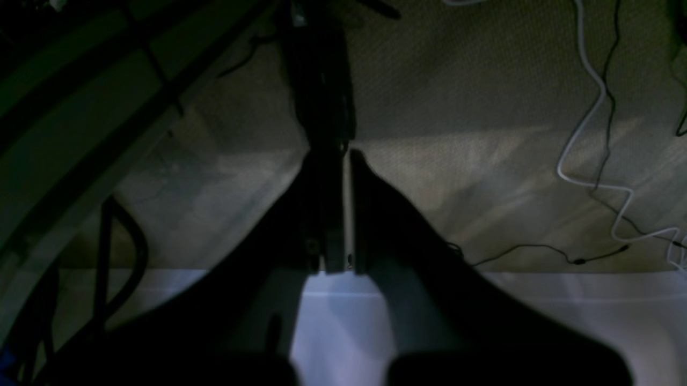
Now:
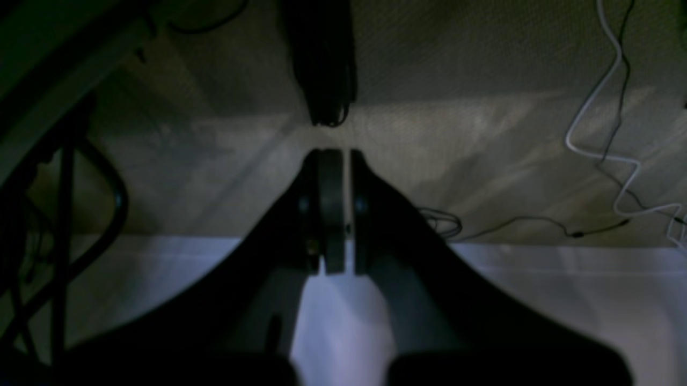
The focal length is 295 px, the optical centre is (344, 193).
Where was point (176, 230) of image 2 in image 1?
[179, 262]
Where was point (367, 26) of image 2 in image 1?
[364, 72]
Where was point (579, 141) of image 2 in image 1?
[570, 171]
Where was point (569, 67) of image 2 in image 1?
[554, 104]
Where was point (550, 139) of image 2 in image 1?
[543, 169]
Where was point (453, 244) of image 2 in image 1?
hidden
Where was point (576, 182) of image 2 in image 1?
[572, 209]
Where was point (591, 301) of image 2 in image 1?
[598, 329]
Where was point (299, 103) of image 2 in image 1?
[300, 140]
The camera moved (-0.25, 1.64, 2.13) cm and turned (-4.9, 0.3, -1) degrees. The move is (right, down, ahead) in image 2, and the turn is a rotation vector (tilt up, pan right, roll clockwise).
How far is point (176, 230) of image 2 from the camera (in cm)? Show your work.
Match in image 1: (179, 262)
Lens distortion: small
Corrected for the turn = (179, 262) rotated by (4.9, -0.3, 1) degrees = (179, 233)
Shift in x = 179 − 176 = 3 px, too small to triangulate
Depth by eye ≈ 120.3 cm
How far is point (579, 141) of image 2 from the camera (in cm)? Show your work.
Match in image 1: (570, 171)
Lens distortion: small
Corrected for the turn = (570, 171) rotated by (4.9, -0.3, 1) degrees = (570, 150)
Shift in x = 570 − 579 = -9 px, too small to triangulate
Depth by eye ≈ 67.3 cm
